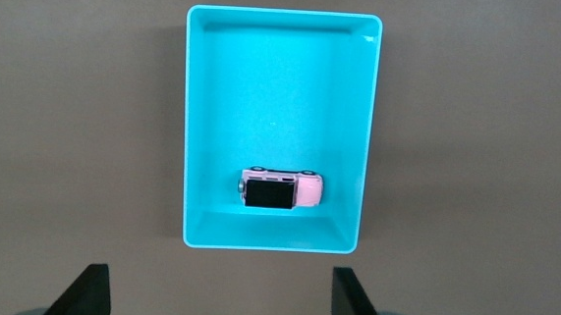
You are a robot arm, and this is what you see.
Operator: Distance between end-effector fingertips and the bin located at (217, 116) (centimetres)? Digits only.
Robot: 43.3
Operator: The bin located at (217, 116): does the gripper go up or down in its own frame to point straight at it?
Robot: up
